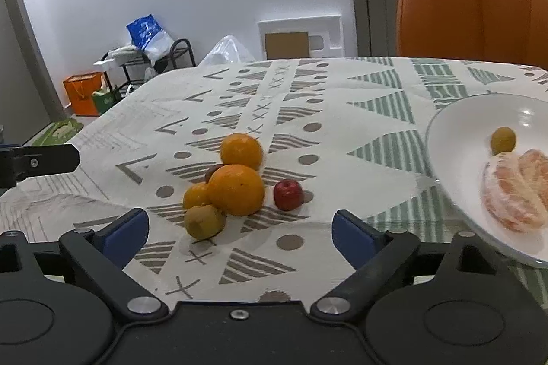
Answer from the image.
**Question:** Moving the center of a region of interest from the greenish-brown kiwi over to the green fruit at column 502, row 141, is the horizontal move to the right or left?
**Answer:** right

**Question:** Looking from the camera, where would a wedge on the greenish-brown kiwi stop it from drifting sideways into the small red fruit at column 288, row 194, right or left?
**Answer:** right

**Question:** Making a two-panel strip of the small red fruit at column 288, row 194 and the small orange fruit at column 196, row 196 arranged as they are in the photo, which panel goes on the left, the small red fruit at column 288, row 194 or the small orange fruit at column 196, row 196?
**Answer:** the small orange fruit

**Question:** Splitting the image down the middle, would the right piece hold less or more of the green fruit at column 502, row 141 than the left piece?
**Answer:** more

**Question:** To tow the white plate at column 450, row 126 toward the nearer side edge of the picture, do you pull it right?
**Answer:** yes

